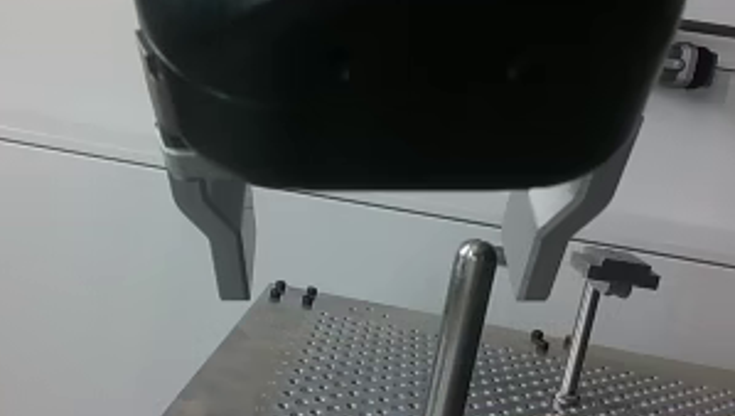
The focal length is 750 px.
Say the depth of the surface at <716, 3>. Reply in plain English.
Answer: About 129.1 cm from the camera.
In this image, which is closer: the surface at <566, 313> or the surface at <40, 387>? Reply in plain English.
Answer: I'd say the surface at <566, 313>.
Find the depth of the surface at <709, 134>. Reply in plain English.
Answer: It's about 131.7 cm away.
